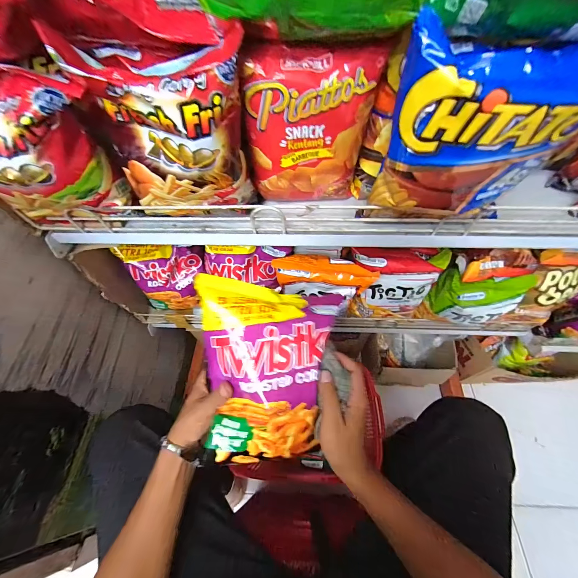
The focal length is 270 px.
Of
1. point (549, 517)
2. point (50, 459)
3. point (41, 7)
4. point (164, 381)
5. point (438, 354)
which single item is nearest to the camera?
point (41, 7)

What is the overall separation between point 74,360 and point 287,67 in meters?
0.527

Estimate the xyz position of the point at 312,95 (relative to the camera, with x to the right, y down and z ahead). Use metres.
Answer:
(0.022, -0.180, 0.246)

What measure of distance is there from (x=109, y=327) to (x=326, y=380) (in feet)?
1.474

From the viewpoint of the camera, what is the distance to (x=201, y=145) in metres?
0.248

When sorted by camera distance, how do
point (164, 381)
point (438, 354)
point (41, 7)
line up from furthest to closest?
point (438, 354)
point (164, 381)
point (41, 7)

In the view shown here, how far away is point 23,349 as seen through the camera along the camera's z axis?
36.5cm

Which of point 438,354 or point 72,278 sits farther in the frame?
point 438,354

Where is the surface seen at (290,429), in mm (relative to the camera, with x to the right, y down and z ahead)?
(2, 173, 325)

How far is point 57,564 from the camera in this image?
1.370 ft

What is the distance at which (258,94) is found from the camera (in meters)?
0.251

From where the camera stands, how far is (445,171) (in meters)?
0.242

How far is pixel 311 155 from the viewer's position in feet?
1.006

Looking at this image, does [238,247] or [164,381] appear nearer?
[238,247]

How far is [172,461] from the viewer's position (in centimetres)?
34.5

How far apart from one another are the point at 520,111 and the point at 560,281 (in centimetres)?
43.3

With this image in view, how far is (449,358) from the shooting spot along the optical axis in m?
0.791

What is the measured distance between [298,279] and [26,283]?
0.390m

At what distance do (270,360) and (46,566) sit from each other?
19.06 inches

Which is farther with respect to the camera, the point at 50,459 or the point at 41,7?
the point at 50,459

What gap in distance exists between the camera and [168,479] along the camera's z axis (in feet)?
1.099

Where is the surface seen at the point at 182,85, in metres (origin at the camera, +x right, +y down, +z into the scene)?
(-0.087, -0.165, 0.215)

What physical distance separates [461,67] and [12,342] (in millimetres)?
571
